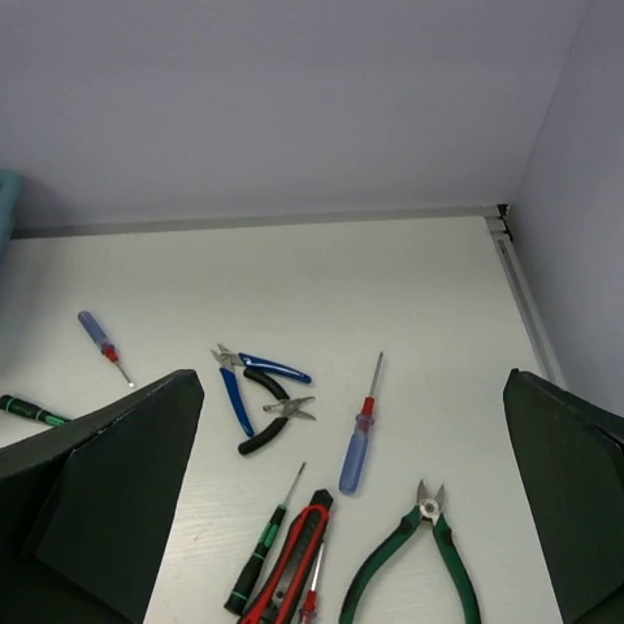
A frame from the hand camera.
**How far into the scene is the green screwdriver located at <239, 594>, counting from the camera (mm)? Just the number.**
435

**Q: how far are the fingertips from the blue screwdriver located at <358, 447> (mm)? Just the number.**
387

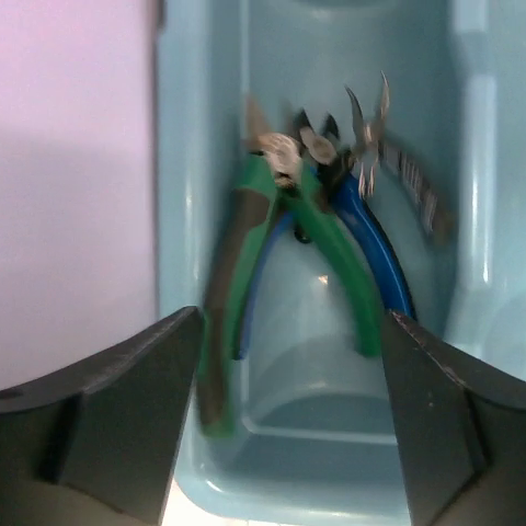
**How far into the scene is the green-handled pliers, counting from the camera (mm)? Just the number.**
225

